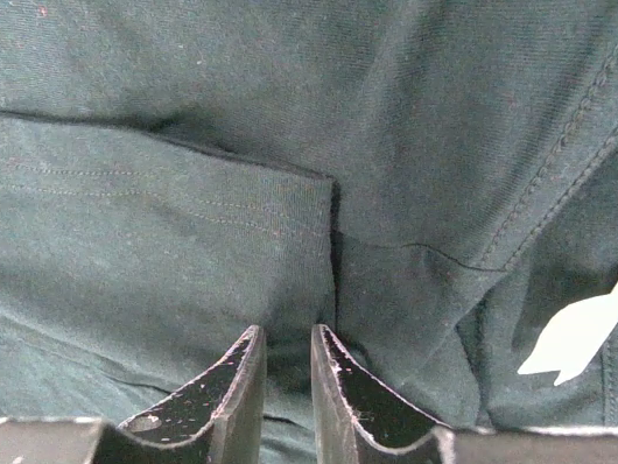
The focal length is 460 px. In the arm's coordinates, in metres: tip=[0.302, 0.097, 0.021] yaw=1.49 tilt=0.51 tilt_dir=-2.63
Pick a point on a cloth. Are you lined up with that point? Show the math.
Cloth: at (137, 244)
Going straight down, the gripper lands at: (288, 334)
Error right in the picture ≈ -0.049 m
Error up in the picture ≈ 0.027 m
Picture right, in the arm's axes = (cos(yaw), sin(yaw)) = (cos(1.49), sin(1.49)) = (0.081, 0.997)
Picture up, in the arm's axes = (-sin(yaw), cos(yaw)) = (-0.997, 0.081)
Move = error right × picture right + error up × picture up = -0.049 × (0.081, 0.997) + 0.027 × (-0.997, 0.081) = (-0.031, -0.047) m
Target = tip + move = (0.302, 0.097) + (-0.031, -0.047) = (0.271, 0.050) m
Distance to move = √((-0.031)² + (-0.047)²) = 0.056 m
Lined up (within 0.02 m)? 0.056 ≥ 0.02, so no
